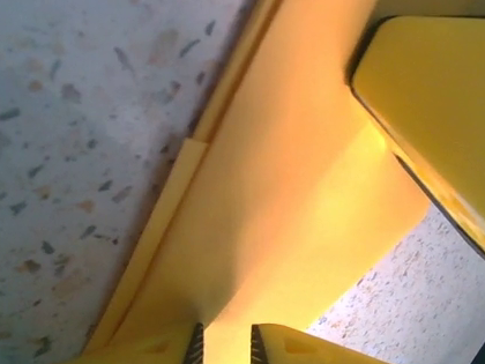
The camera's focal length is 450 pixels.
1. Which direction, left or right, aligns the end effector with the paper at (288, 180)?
right
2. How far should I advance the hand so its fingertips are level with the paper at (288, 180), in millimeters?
12
